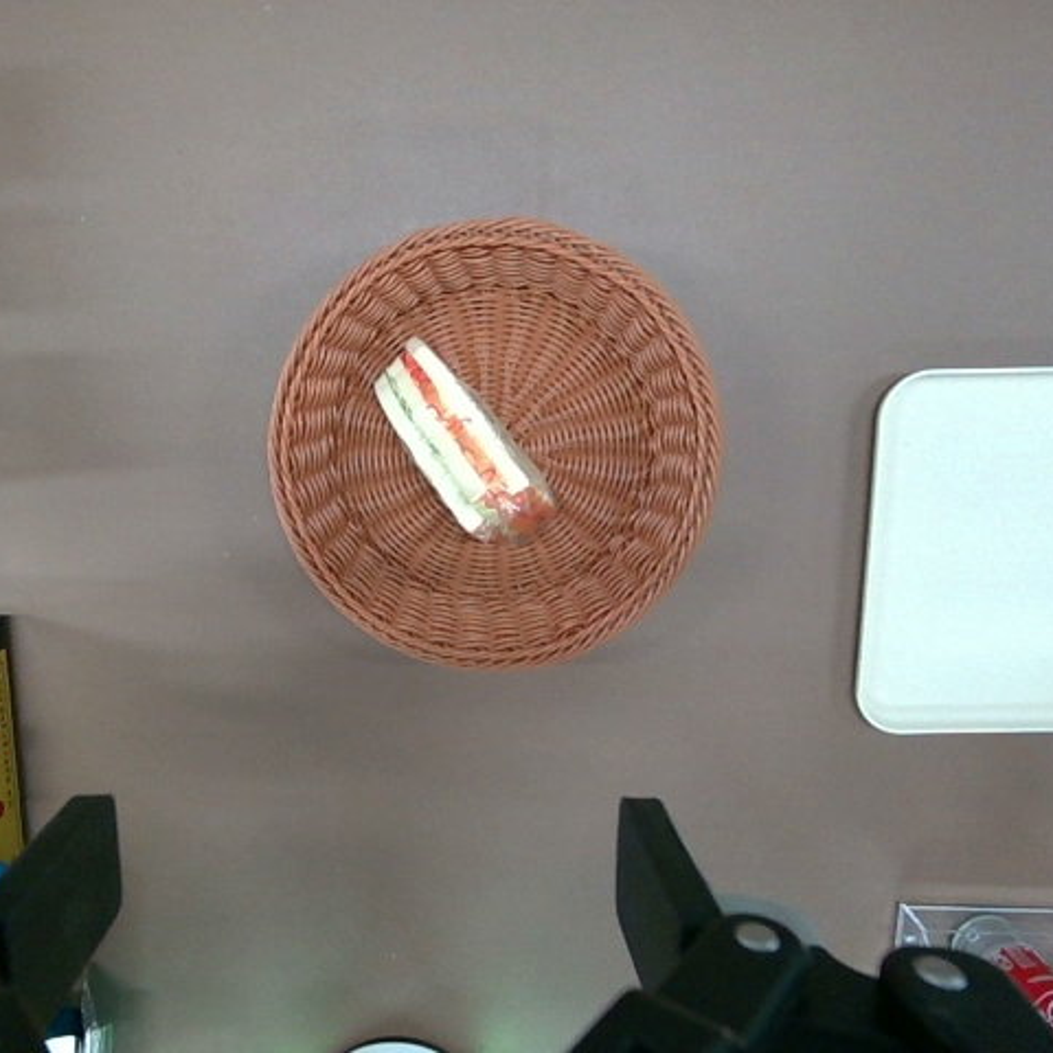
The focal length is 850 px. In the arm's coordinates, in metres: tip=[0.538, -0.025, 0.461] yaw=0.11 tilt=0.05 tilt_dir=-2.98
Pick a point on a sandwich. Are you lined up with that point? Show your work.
Sandwich: at (459, 442)
Going straight down, the gripper lands at: (450, 506)
Error right in the picture ≈ 0.008 m
Error up in the picture ≈ 0.049 m
Picture right, in the arm's axes = (cos(yaw), sin(yaw)) = (cos(0.11), sin(0.11)) = (0.994, 0.110)
Picture up, in the arm's axes = (-sin(yaw), cos(yaw)) = (-0.110, 0.994)
Move = error right × picture right + error up × picture up = 0.008 × (0.994, 0.110) + 0.049 × (-0.110, 0.994) = (0.003, 0.050) m
Target = tip + move = (0.538, -0.025) + (0.003, 0.050) = (0.541, 0.025) m
Distance to move = √(0.003² + 0.050²) = 0.050 m
Lined up (within 0.02 m)? 0.050 ≥ 0.02, so no
